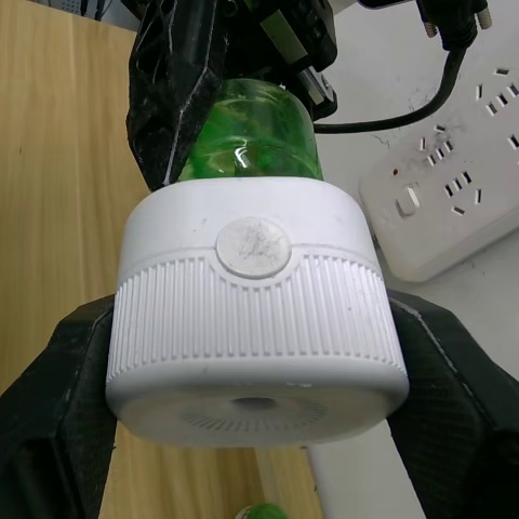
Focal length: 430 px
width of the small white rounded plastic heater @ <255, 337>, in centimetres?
Looks like 4.7 centimetres.
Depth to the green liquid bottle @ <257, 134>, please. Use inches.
Maybe 3.9 inches.
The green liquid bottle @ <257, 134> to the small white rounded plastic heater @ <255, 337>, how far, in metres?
It's about 0.056 metres.
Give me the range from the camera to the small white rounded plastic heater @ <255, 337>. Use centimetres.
About 6.3 centimetres.
